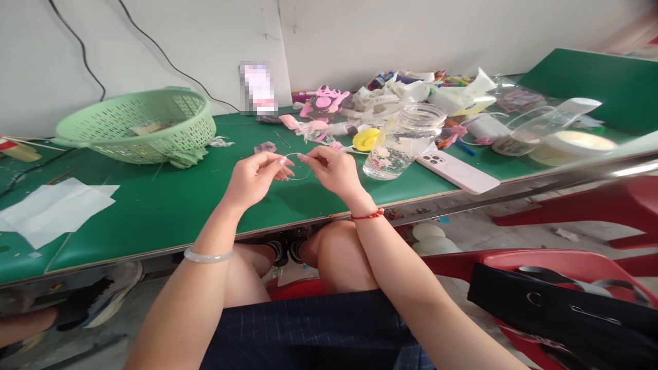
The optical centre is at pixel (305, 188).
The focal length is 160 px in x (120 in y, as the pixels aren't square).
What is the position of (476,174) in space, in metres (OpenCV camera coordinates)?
(0.357, -0.038, 0.340)

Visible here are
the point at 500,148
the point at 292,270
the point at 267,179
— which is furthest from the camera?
the point at 292,270

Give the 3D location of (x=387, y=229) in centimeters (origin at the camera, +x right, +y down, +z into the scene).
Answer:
(12.1, 8.2, 24.1)

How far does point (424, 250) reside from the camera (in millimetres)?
777

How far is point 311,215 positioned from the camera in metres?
0.325

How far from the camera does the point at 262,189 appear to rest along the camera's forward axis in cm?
22.8

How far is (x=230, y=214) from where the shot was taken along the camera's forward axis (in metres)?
0.210

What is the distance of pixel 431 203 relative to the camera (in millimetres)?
1153

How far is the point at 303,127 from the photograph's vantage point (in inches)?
17.72

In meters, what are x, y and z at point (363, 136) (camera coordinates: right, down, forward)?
(0.129, -0.151, 0.366)

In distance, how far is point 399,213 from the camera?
108.2 cm

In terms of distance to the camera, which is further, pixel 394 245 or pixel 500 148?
pixel 500 148

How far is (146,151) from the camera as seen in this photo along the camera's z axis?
34.5cm

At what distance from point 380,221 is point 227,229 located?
0.216 meters

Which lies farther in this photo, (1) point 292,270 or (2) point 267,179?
(1) point 292,270

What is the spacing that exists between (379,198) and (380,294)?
8.78 inches

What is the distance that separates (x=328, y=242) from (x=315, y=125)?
1.346 ft

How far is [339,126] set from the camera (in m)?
0.441

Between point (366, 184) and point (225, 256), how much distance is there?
0.321m

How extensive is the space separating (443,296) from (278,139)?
0.504m

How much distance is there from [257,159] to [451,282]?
1.220m

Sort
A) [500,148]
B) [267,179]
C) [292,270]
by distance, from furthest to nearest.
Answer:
1. [292,270]
2. [500,148]
3. [267,179]
